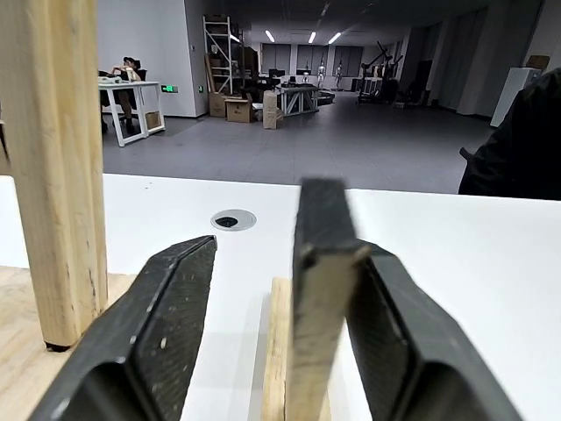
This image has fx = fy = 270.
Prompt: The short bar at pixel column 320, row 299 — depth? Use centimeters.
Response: From the viewpoint of this photo, the short bar at pixel column 320, row 299 is 7.3 cm away.

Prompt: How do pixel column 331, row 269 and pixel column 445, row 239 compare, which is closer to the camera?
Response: In the comparison between pixel column 331, row 269 and pixel column 445, row 239, the closer to the camera is pixel column 331, row 269.

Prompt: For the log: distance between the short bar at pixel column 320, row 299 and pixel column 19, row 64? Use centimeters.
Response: Taking depth into account, the short bar at pixel column 320, row 299 and pixel column 19, row 64 are 13.4 cm apart.

